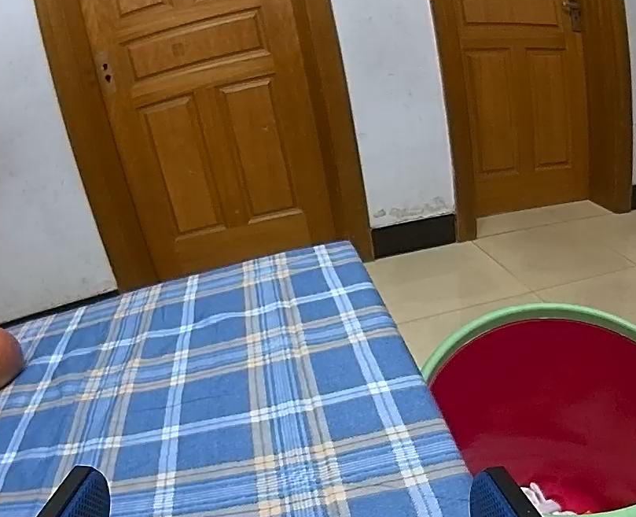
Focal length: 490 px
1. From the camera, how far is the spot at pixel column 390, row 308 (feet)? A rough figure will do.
5
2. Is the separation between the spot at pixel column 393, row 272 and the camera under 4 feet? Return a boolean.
false
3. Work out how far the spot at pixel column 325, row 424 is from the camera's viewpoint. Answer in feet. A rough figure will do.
1
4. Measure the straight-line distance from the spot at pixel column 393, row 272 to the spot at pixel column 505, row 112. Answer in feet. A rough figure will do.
3
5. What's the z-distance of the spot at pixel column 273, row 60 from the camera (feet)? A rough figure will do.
6
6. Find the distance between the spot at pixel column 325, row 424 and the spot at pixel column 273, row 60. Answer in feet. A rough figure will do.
6
